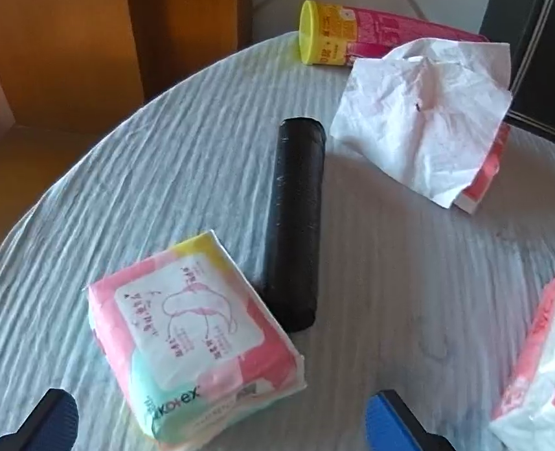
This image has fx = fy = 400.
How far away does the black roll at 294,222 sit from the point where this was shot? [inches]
8.5 inches.
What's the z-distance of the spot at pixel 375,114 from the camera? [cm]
27.2 centimetres.
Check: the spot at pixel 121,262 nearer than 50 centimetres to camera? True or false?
True.
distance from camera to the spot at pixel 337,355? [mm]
204 millimetres.
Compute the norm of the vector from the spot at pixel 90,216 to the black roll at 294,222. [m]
0.138 metres.
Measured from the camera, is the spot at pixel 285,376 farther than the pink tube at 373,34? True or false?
False.
